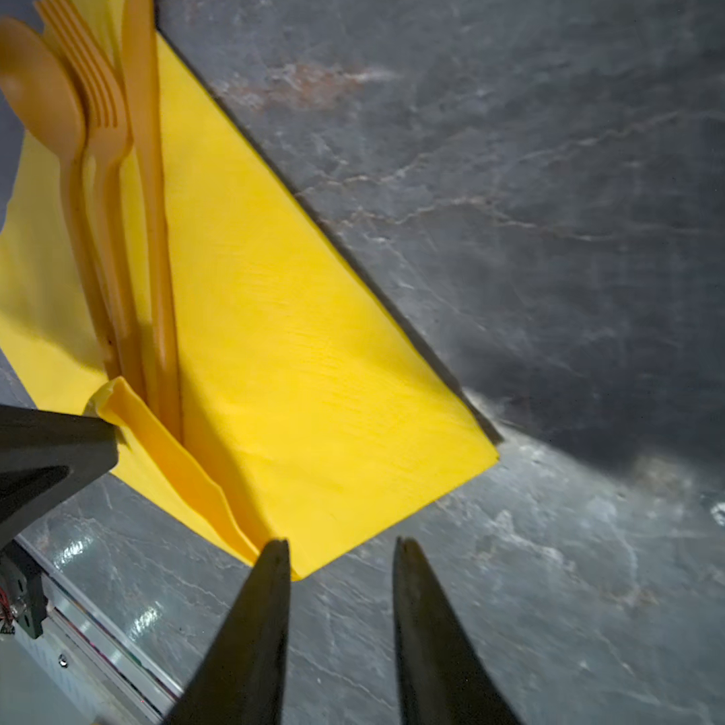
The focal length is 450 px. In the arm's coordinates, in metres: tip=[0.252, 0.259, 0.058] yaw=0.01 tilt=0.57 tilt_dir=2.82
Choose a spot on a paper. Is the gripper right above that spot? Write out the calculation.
Paper: pixel (330, 434)
Going straight down, the gripper lands at: (416, 451)
Offset right in the picture ≈ -0.029 m
Offset up in the picture ≈ -0.003 m
Picture right, in the arm's axes = (cos(yaw), sin(yaw)) = (cos(0.01), sin(0.01)) = (1.000, 0.010)
Picture up, in the arm's axes = (-sin(yaw), cos(yaw)) = (-0.010, 1.000)
Move = offset right × picture right + offset up × picture up = -0.029 × (1.000, 0.010) + (-0.003) × (-0.010, 1.000) = (-0.029, -0.003) m
Goal = tip + move = (0.252, 0.259) + (-0.029, -0.003) = (0.223, 0.256) m
Length of the move = √((-0.029)² + (-0.003)²) = 0.029 m
Lined up (within 0.02 m)? 0.029 ≥ 0.02, so no
